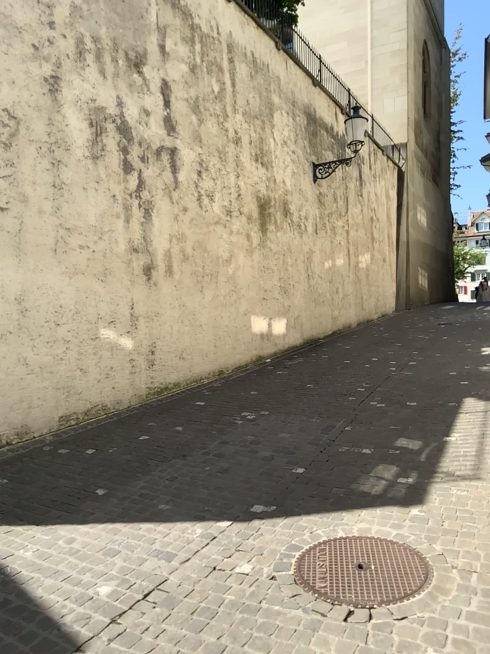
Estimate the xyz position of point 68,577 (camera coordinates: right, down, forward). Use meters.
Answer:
(-0.95, 1.35, 2.91)

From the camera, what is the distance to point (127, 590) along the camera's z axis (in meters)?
2.81

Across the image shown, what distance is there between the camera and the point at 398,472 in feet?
13.9

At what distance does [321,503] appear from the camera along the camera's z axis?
12.6 ft

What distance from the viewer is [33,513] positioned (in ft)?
12.0

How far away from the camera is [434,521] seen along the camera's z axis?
3.47m

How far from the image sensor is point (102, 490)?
4.09 metres

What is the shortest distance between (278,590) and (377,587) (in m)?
0.50

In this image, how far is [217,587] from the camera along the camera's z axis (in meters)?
2.81

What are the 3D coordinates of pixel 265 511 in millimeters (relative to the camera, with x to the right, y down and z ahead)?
(135, 1288, 3773)

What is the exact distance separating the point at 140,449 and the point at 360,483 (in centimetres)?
199

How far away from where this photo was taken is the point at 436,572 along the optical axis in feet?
9.36

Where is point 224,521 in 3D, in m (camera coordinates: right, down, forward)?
(-0.14, 1.32, 3.65)

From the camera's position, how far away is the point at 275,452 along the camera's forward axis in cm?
483
